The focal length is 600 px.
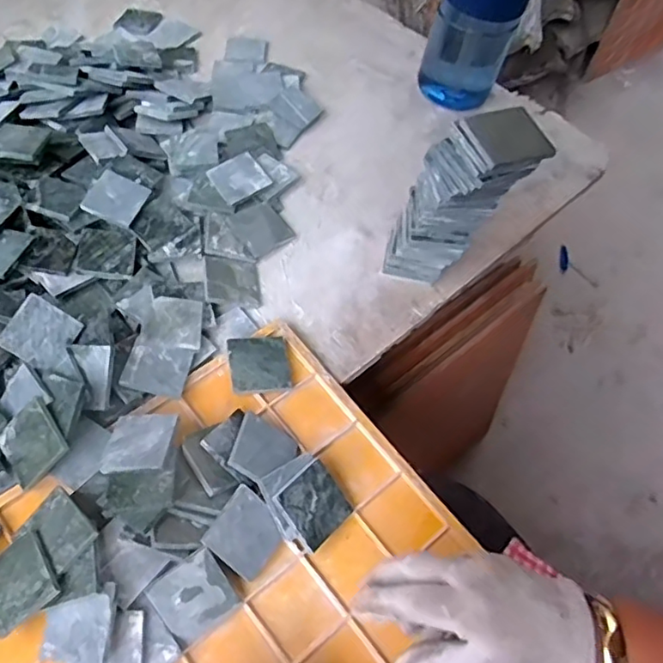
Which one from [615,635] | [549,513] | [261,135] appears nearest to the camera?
[615,635]

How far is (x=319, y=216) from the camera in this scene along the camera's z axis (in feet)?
1.953

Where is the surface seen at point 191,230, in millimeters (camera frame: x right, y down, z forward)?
(-130, -92, 543)

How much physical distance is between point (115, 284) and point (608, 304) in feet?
3.467

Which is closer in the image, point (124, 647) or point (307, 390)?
point (124, 647)

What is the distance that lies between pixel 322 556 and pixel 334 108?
481 mm

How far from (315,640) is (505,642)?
0.427ft

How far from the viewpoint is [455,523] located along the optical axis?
45.5cm

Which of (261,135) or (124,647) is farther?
(261,135)

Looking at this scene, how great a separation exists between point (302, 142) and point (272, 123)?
40mm

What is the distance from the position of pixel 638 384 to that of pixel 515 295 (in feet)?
1.659

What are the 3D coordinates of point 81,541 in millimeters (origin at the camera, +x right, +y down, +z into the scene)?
(-166, 139, 371)

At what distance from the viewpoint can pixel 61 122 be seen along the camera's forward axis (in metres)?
0.581

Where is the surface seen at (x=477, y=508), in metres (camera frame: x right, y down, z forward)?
(0.125, 0.155, 0.530)

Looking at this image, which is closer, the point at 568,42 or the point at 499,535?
the point at 499,535

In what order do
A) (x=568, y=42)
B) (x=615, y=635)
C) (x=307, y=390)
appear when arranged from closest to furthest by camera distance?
(x=615, y=635), (x=307, y=390), (x=568, y=42)

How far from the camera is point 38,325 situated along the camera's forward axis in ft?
1.474

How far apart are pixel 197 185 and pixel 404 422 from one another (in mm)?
347

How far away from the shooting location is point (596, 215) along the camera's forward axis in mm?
1526

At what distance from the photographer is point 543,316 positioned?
1.190 m

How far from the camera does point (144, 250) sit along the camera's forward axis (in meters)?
0.527

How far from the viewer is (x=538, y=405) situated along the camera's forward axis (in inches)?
41.80

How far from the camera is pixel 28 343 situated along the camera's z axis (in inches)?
17.52
